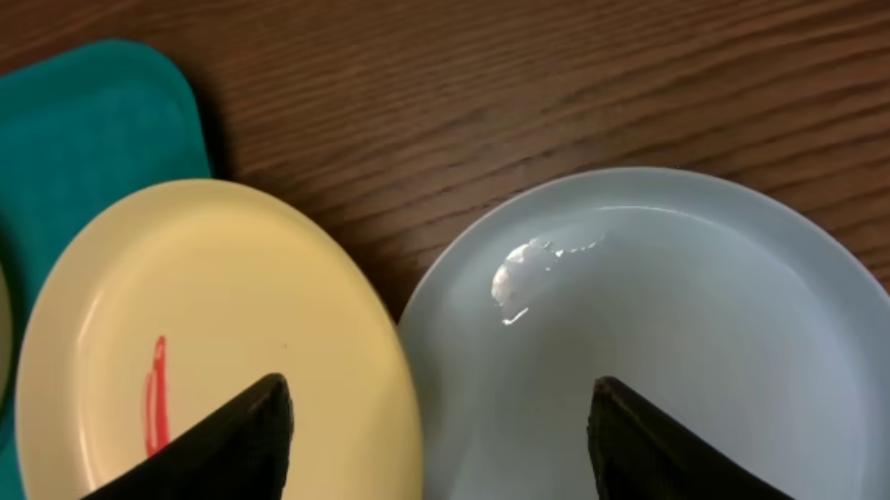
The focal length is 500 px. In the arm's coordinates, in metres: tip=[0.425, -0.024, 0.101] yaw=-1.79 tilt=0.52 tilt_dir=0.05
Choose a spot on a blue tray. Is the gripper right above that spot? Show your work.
Blue tray: at (74, 131)
Going straight down, the gripper lands at: (476, 328)
Gap right in the image ≈ -0.197 m
Gap up in the image ≈ 0.088 m
Image right, in the arm's axes = (cos(yaw), sin(yaw)) = (cos(-1.79), sin(-1.79)) = (-0.217, -0.976)
Image up, in the arm's axes = (-sin(yaw), cos(yaw)) = (0.976, -0.217)
Move = gap right × image right + gap up × image up = -0.197 × (-0.217, -0.976) + 0.088 × (0.976, -0.217) = (0.129, 0.173) m
Target = tip + move = (0.425, -0.024) + (0.129, 0.173) = (0.554, 0.149) m
Distance to move = √(0.129² + 0.173²) = 0.216 m
Lined up (within 0.02 m)? 0.216 ≥ 0.02, so no
